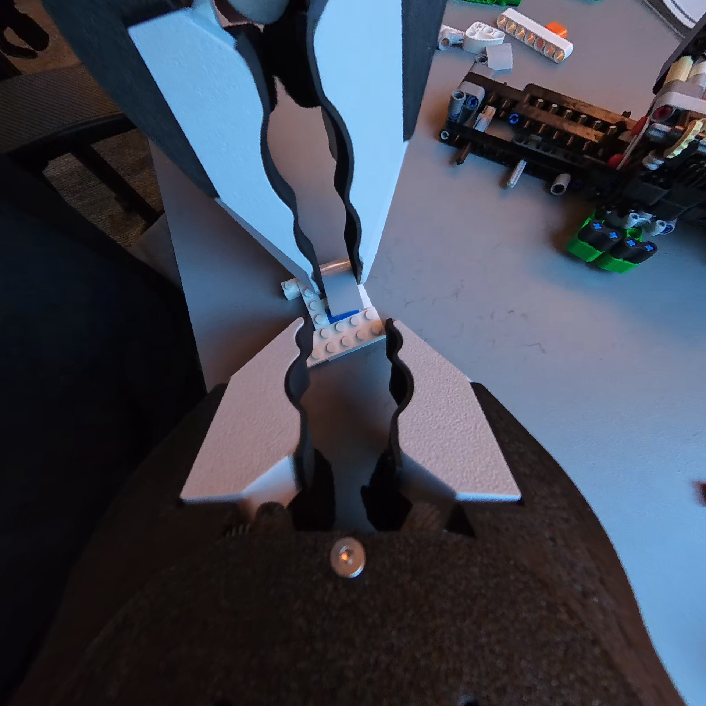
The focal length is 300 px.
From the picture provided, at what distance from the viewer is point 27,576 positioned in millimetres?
136

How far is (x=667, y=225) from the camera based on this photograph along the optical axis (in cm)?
15.2

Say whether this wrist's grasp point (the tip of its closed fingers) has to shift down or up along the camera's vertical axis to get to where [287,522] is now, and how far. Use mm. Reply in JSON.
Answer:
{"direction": "down", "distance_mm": 48}

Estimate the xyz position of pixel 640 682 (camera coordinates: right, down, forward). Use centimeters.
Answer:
(3.9, 4.5, 4.0)

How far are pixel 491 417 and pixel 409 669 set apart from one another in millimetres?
57

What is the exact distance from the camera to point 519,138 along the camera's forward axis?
0.171 metres

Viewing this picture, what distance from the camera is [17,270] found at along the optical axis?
163mm

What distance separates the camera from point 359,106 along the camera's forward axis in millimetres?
89

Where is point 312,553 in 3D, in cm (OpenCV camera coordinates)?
(-0.7, 3.4, 5.0)

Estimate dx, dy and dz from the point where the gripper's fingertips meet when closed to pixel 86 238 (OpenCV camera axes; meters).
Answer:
(-0.189, -0.066, 0.059)

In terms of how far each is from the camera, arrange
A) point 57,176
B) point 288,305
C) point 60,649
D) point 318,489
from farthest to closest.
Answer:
1. point 57,176
2. point 288,305
3. point 318,489
4. point 60,649

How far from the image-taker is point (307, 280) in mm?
140

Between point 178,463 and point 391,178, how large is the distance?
0.111 meters

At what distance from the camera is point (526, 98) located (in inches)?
6.34

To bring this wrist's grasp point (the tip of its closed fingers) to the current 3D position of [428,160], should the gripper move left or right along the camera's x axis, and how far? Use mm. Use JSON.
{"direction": "right", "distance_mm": 47}

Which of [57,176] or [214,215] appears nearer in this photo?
[214,215]

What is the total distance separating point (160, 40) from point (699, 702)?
273 mm

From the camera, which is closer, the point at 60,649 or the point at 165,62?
the point at 60,649

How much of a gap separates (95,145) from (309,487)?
1.561m

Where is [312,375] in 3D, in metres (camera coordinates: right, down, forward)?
(-0.020, 0.011, 0.150)

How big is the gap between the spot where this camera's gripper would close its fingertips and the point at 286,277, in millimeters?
47

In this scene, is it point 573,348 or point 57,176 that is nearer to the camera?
point 573,348

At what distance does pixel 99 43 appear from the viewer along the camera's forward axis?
0.070 m

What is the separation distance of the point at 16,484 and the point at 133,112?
0.168 meters

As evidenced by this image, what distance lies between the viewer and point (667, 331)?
0.147 m

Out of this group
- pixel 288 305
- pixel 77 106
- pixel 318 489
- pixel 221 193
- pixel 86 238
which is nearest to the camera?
pixel 221 193

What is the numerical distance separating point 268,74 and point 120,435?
0.208 m
